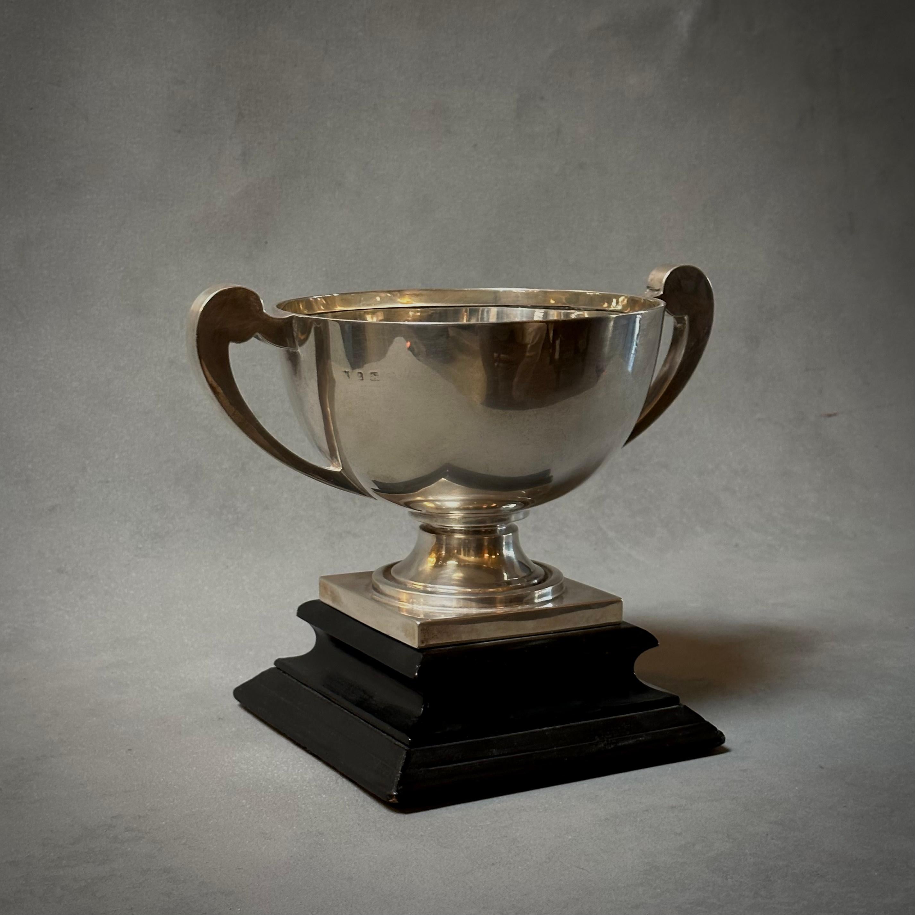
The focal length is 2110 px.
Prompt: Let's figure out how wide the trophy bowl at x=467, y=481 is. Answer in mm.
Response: Looks like 169 millimetres.

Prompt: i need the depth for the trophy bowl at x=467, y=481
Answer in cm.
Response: About 70.5 centimetres from the camera.

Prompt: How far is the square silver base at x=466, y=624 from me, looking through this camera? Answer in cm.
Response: Looks like 70.3 centimetres.

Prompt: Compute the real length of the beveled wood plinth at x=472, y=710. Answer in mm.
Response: I'd guess 163 millimetres.

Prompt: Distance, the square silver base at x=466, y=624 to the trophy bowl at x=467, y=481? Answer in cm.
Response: About 4.8 centimetres, straight-line.

